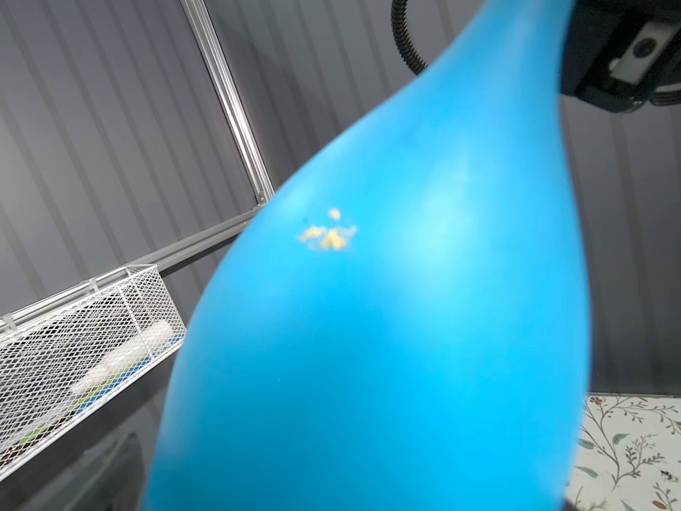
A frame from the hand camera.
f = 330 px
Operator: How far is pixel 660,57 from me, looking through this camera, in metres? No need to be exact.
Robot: 0.12m
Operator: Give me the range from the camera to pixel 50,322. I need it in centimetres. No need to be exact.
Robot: 31cm
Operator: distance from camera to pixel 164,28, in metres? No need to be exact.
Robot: 0.63m
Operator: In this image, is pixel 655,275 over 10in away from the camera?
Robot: Yes
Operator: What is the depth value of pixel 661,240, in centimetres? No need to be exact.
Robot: 54cm
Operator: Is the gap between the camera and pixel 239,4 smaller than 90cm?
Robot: Yes
